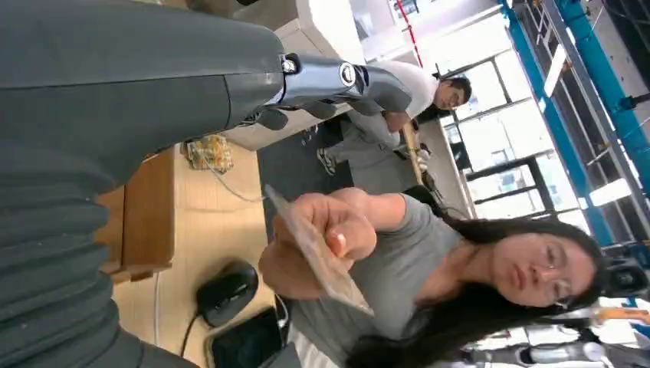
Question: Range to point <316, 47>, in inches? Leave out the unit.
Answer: 16.3

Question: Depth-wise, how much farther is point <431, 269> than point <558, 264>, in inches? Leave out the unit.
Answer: 5.1

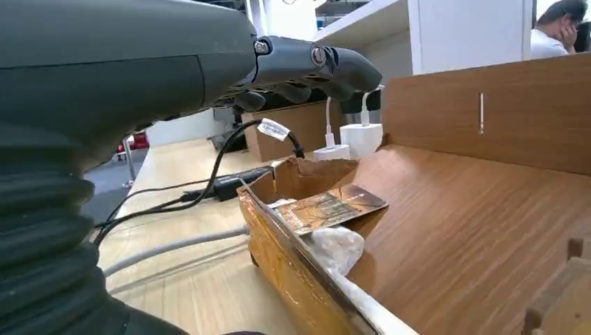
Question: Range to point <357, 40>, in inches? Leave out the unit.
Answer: 22.9

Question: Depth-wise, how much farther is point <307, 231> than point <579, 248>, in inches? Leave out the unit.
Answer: 4.3

